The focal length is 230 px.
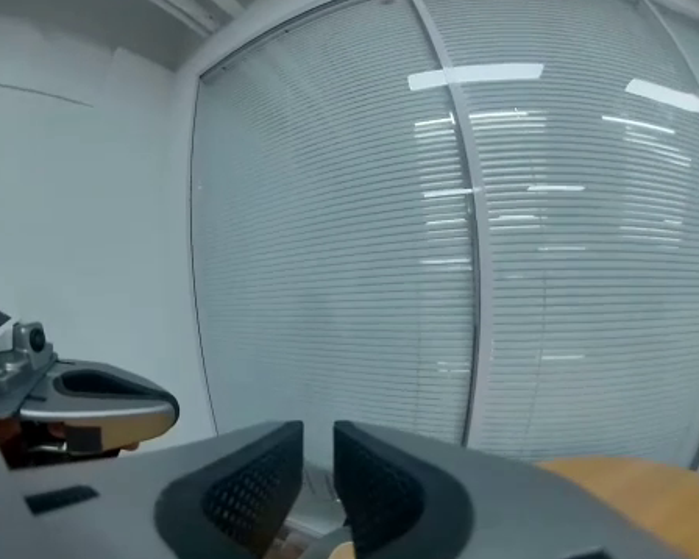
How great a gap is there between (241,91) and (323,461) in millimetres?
1567

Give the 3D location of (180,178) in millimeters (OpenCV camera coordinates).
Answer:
(-768, -499, 898)

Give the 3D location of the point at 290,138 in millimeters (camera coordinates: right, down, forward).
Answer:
(-189, -502, 758)

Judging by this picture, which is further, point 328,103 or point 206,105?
point 206,105

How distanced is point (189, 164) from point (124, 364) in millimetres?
961

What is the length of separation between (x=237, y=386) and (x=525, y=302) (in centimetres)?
102.4

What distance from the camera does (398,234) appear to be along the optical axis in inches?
26.14

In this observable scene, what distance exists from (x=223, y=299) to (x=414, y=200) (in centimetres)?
76.0

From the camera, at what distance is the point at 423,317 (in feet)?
2.125

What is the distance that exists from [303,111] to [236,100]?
375 mm

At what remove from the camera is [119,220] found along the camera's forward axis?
0.738m

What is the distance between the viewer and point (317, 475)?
2.460ft

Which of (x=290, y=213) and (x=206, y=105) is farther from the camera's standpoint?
(x=206, y=105)

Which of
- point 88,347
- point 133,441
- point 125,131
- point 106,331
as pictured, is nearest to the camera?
point 133,441

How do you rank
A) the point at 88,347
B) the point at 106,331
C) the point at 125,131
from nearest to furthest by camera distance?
the point at 88,347, the point at 106,331, the point at 125,131

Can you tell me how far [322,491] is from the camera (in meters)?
0.742

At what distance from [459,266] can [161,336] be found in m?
1.235

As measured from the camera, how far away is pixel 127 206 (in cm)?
77.3

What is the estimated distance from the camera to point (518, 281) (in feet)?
1.825

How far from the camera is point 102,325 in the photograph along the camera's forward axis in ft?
2.063

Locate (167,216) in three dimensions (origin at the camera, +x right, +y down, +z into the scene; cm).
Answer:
(-85.8, -33.2, 92.2)

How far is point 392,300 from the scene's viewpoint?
26.44 inches

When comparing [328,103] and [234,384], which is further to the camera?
[234,384]
